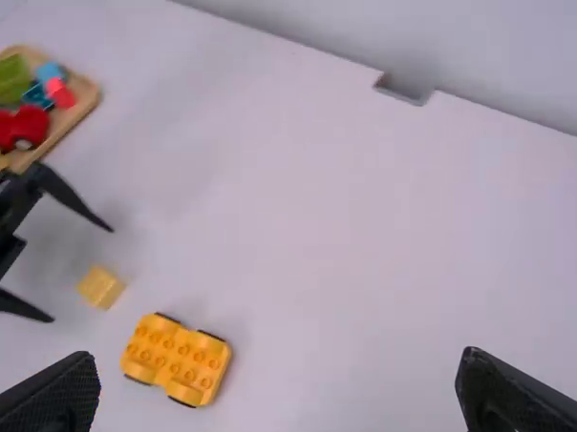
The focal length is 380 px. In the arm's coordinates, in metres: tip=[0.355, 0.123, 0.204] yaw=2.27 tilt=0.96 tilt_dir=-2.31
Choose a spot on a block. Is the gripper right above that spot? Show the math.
Block: pixel (98, 286)
Going straight down, the gripper lands at: (334, 413)
Error right in the picture: about -0.226 m
Error up in the picture: about 0.118 m
Picture right, in the arm's axes = (cos(yaw), sin(yaw)) = (cos(2.27), sin(2.27)) = (-0.644, 0.765)
Picture up, in the arm's axes = (-sin(yaw), cos(yaw)) = (-0.765, -0.644)
Move = error right * picture right + error up * picture up = -0.226 * (-0.644, 0.765) + 0.118 * (-0.765, -0.644) = (0.055, -0.249) m
Target = tip + move = (0.355, 0.123) + (0.055, -0.249) = (0.410, -0.126) m
Length of the move = sqrt(0.055^2 + (-0.249)^2) = 0.255 m
Lined up (within 0.02 m)? 0.255 >= 0.02, so no
